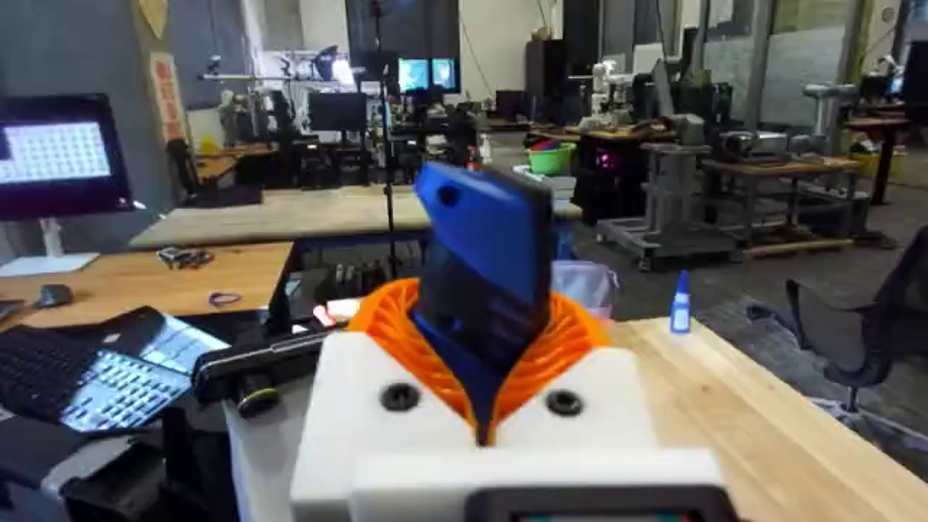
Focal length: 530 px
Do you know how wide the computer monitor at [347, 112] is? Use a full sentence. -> Side to side, the width of the computer monitor at [347, 112] is about 26.7 cm.
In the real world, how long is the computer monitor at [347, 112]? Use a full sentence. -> Tip to tip, the computer monitor at [347, 112] measures about 41.2 cm.
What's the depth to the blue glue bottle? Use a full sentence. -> The z-distance from the camera to the blue glue bottle is 94.7 cm.
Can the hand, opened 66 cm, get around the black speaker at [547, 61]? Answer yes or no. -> Yes.
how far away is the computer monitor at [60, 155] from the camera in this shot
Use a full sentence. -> The computer monitor at [60, 155] lies at roughly 158.0 cm from the camera.
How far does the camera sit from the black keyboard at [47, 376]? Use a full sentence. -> The range from the camera to the black keyboard at [47, 376] is 77.1 cm.
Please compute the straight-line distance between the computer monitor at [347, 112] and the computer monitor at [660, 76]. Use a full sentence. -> A string stretched from the computer monitor at [347, 112] to the computer monitor at [660, 76] would measure 232.9 cm.
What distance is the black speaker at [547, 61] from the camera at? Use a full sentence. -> From the viewpoint of this photo, the black speaker at [547, 61] is 556.7 cm away.
